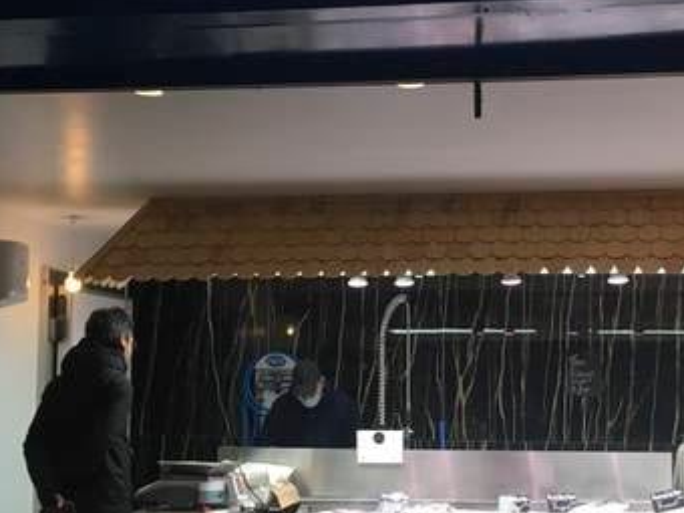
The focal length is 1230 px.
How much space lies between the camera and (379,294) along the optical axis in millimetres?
9605

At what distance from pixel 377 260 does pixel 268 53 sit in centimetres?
515

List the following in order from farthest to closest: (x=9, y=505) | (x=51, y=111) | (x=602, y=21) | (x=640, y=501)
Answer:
(x=9, y=505), (x=640, y=501), (x=51, y=111), (x=602, y=21)

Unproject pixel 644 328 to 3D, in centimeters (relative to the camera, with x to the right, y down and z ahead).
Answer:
(223, 53, 896)

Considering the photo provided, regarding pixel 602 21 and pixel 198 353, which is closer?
pixel 602 21

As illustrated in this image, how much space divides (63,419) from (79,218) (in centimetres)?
327

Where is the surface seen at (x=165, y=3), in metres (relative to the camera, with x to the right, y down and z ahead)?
(-0.32, -0.47, 2.32)

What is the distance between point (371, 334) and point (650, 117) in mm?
4249

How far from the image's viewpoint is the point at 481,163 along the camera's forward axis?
6960 millimetres

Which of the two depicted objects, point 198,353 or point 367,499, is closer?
point 367,499

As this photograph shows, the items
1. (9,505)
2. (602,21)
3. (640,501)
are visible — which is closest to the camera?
(602,21)

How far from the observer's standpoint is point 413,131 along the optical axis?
243 inches

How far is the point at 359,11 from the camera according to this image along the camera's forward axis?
2288mm

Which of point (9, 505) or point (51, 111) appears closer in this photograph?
point (51, 111)

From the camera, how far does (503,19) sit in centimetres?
231

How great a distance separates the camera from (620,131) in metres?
6.06

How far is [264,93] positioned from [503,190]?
257 cm

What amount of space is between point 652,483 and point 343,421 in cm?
262

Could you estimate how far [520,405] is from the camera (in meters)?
9.35

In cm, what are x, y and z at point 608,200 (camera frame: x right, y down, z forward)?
(164, -35, 756)

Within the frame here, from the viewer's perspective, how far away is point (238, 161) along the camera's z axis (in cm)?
703

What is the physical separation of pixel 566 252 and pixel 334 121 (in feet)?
6.85

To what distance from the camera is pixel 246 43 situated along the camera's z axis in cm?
249
